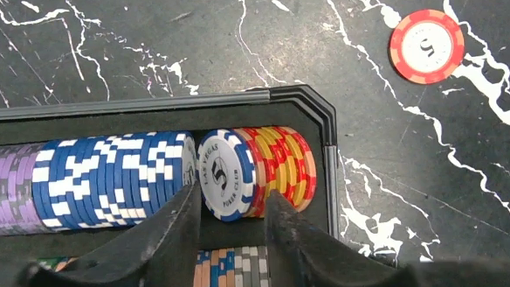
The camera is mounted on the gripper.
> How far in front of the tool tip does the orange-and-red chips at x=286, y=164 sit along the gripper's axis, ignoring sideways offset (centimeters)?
1.0 centimeters
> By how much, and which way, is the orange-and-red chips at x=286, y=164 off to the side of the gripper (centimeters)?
2.3 centimeters right
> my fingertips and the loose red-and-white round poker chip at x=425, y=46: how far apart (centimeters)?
13.8 centimeters
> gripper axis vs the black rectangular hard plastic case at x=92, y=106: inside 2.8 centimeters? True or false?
false
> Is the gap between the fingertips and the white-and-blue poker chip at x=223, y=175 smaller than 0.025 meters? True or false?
true
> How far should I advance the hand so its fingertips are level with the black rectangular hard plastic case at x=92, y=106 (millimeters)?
35 millimeters
